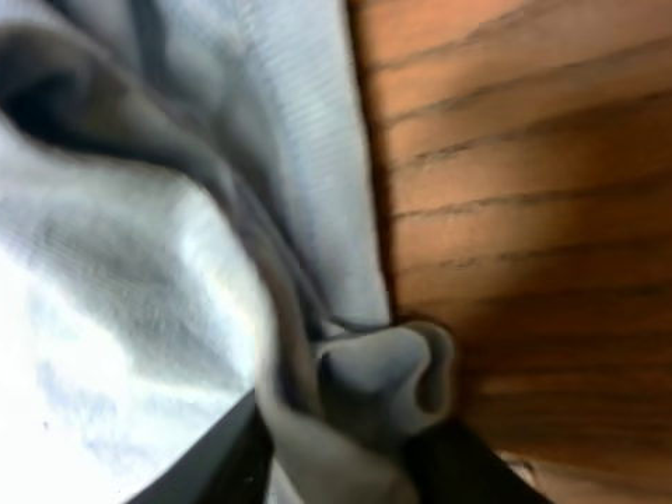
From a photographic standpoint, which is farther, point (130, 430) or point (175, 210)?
point (130, 430)

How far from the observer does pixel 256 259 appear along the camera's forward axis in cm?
8.7

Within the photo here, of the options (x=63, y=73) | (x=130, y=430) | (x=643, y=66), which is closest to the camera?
(x=643, y=66)

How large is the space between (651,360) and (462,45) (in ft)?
0.214

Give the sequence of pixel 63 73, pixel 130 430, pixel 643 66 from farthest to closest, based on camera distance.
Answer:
pixel 130 430
pixel 63 73
pixel 643 66

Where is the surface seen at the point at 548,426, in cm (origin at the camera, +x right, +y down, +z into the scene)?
(4.2, 3.5, 9.0)

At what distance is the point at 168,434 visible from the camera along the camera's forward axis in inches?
4.42

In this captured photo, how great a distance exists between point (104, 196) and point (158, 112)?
0.066ft

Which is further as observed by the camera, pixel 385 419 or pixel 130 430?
pixel 130 430

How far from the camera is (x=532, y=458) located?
9.2 centimetres

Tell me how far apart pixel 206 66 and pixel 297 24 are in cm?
2.0

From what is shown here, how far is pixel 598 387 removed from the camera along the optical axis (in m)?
0.084

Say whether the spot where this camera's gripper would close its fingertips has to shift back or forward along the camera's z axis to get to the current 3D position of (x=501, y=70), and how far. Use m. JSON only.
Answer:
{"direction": "back", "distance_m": 0.017}

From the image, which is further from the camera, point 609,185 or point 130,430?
point 130,430

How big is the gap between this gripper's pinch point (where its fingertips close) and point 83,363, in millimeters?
66

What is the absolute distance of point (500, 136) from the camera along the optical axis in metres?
0.080

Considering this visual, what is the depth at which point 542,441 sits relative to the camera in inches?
3.57

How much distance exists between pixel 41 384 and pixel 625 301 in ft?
0.460

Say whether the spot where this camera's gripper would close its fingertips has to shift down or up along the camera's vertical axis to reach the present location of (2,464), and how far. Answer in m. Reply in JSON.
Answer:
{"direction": "down", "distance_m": 0.034}

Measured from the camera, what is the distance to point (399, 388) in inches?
3.46

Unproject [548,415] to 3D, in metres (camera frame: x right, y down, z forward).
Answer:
(0.042, 0.032, 0.089)

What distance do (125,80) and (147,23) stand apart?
12mm

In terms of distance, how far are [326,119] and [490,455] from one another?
0.205 ft

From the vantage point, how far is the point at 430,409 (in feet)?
0.281

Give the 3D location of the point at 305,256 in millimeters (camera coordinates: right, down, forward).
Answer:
(-6, 1, 91)

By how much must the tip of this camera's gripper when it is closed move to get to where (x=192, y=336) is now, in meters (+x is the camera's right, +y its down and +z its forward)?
(-0.031, -0.017, 0.001)

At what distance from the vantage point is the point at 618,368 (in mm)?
82
